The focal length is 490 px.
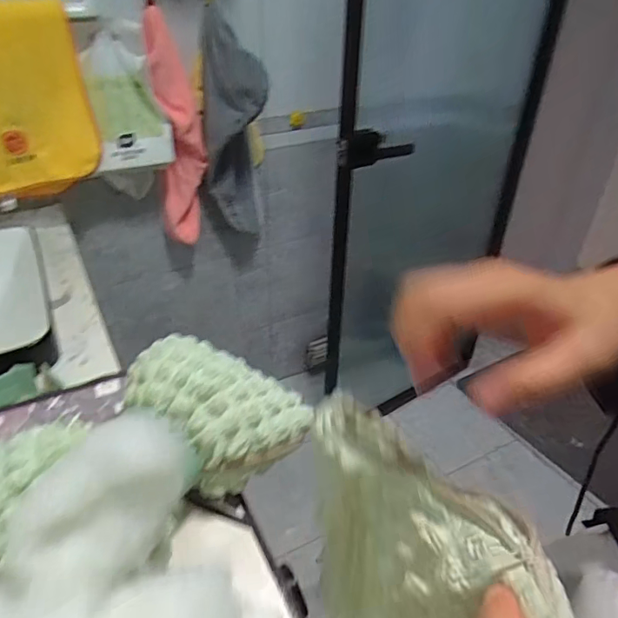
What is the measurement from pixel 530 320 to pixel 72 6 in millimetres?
1036

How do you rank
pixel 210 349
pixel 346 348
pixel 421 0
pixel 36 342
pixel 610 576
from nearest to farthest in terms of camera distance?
pixel 610 576 < pixel 210 349 < pixel 36 342 < pixel 421 0 < pixel 346 348

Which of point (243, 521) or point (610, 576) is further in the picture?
point (243, 521)

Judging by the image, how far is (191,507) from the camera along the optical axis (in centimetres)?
45.3

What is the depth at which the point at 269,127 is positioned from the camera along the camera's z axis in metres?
1.291

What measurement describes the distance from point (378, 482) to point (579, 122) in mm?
1811

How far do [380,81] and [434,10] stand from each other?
202 mm

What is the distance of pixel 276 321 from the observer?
1.678 m

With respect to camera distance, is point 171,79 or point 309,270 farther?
point 309,270

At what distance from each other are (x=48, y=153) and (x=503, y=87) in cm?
132.3

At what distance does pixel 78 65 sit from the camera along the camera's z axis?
0.904 m

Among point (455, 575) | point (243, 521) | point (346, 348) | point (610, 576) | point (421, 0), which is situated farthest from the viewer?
point (346, 348)

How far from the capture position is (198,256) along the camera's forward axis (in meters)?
1.384

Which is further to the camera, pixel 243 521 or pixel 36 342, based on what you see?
pixel 36 342

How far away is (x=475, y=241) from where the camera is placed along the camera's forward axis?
187.9 cm

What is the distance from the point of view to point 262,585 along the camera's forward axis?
1.345 feet

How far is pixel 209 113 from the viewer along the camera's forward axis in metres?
1.067

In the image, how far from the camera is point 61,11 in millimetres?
814

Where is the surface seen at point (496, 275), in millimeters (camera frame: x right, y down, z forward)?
(96, -17, 262)

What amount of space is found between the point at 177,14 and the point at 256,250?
639 millimetres

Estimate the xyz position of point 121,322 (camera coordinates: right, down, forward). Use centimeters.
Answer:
(-53.5, 3.7, 133.4)

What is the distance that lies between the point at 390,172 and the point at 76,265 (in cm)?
99.4

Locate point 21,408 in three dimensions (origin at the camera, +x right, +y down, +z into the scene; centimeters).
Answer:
(-34.1, 11.7, 54.8)
